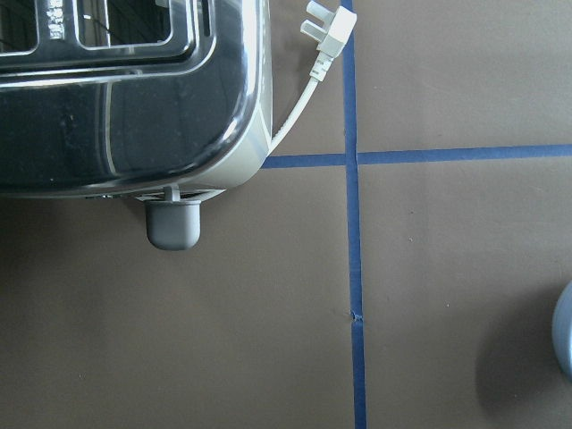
Q1. Find the depth of the spot at pixel (204,410). Roughly is fine.
A1. ~36 centimetres

Q2. Find the depth of the spot at pixel (137,56). Roughly is fine.
A2. ~16 centimetres

Q3. Find the depth of the spot at pixel (43,376). Roughly is fine.
A3. ~35 centimetres

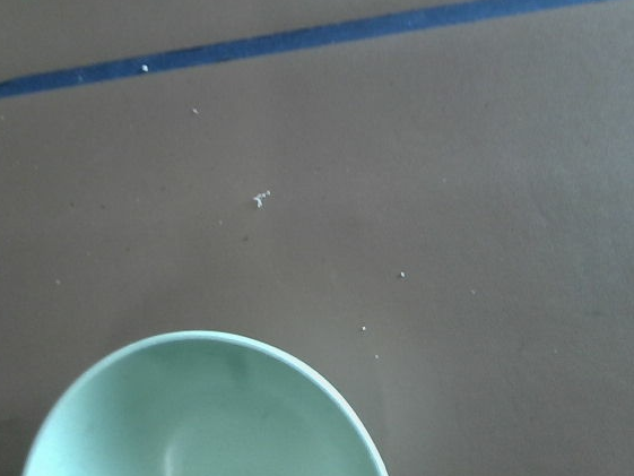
Q4. Find the depth of the spot at pixel (494,401). Roughly is fine.
A4. ~25 centimetres

Q5. Find the depth of the spot at pixel (122,342). Roughly is fine.
A5. ~28 centimetres

Q6. Find the depth of the spot at pixel (365,245). Roughly is fine.
A6. ~27 centimetres

